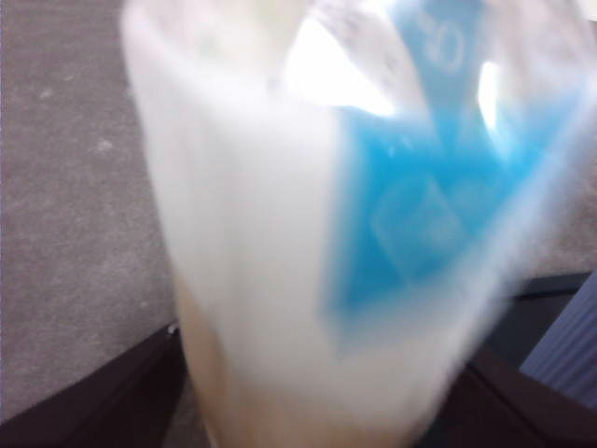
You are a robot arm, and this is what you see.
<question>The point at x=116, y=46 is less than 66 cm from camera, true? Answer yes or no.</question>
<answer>yes</answer>
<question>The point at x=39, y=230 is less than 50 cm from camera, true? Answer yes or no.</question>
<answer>yes</answer>
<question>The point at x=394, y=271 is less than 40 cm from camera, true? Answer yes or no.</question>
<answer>yes</answer>
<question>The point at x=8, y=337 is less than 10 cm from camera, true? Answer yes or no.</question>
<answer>no</answer>
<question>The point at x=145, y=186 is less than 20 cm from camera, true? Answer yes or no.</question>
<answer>no</answer>
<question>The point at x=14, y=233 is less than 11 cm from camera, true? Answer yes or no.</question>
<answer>no</answer>
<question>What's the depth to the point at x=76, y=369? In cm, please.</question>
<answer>Judging by eye, the point at x=76, y=369 is 18.9 cm from the camera.</answer>
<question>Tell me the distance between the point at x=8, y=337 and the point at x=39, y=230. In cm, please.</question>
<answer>From the point at x=8, y=337 to the point at x=39, y=230 it is 6.7 cm.</answer>
